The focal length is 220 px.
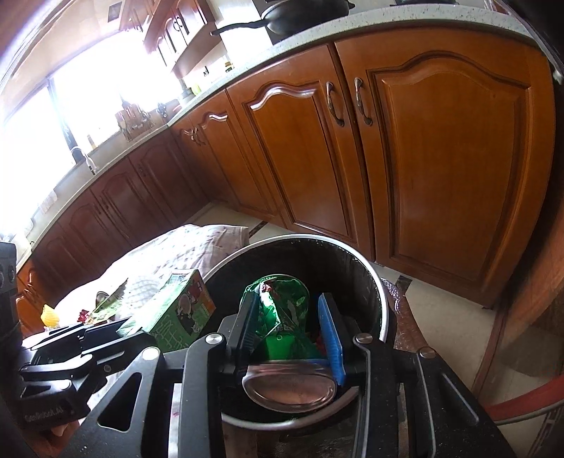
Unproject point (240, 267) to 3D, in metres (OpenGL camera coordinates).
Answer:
(-0.055, -0.031, -0.258)

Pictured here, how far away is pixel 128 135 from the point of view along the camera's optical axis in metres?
1.268

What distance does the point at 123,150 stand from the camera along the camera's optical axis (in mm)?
1334

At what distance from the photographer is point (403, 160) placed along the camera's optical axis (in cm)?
40.6

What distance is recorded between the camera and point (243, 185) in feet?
3.404

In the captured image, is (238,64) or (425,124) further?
(238,64)

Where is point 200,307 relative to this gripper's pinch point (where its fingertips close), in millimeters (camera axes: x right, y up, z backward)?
(-72, -18, -35)

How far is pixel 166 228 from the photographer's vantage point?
1.457 m

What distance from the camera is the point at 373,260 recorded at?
2.367ft

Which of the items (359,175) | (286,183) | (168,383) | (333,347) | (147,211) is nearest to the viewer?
(168,383)

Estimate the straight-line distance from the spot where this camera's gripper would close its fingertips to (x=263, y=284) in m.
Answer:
0.019

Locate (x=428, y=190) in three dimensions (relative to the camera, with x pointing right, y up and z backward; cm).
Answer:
(32.1, 11.6, -40.5)

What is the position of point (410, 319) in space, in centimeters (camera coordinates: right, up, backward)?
(27.5, -17.2, -40.4)

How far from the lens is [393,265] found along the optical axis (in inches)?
26.08

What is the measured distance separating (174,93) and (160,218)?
4.229 feet

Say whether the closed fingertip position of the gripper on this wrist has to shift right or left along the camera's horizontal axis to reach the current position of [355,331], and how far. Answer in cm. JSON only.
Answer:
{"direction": "right", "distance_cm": 2.9}

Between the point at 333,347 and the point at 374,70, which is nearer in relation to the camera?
the point at 333,347

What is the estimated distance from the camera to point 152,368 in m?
0.056

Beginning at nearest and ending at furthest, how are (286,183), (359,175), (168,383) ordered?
(168,383) < (359,175) < (286,183)

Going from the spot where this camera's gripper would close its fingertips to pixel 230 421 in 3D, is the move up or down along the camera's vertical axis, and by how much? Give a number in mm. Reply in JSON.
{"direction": "down", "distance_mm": 92}

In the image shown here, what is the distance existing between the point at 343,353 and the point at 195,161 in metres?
1.478

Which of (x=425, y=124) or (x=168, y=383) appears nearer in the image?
(x=168, y=383)

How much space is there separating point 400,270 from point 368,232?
0.176m

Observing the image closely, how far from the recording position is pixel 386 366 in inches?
2.40

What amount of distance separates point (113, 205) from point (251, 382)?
5.246 ft

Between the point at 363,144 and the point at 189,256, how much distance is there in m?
0.442

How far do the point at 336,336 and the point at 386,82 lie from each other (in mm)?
448
